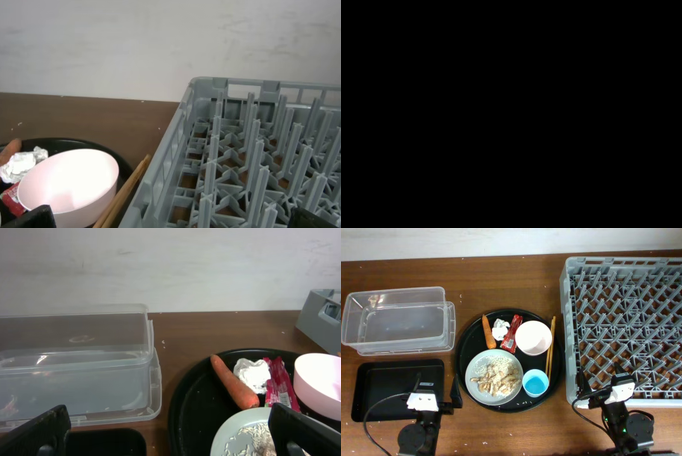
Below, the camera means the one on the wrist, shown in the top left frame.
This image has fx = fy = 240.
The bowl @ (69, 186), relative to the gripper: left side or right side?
Left, I think.
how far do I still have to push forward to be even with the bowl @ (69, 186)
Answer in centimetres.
Approx. 20.8 cm.
